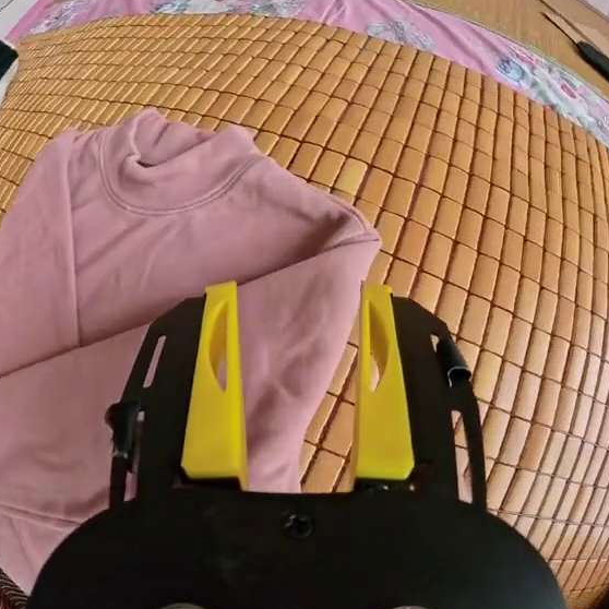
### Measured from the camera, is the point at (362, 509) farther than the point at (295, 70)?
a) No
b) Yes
a

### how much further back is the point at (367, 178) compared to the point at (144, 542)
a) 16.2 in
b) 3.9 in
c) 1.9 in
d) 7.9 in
d

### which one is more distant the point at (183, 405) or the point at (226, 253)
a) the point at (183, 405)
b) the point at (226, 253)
b

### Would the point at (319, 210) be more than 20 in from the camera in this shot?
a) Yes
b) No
b

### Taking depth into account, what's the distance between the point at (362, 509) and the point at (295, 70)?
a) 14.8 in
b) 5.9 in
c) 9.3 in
a

